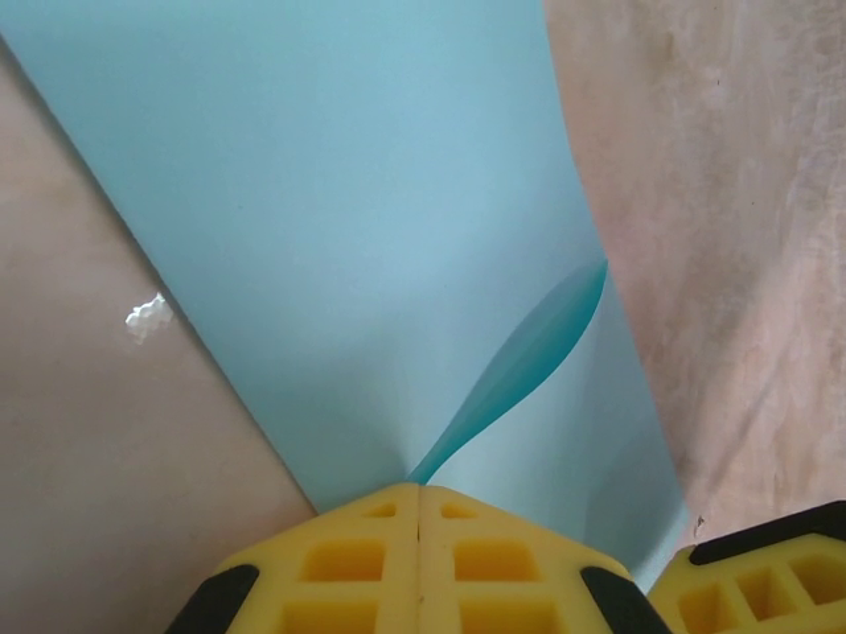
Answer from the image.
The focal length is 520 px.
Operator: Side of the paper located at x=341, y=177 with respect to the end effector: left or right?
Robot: left
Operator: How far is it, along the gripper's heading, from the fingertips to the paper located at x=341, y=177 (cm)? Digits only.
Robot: 1.8
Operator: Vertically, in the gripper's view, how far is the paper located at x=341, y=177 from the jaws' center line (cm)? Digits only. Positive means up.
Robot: 5.6
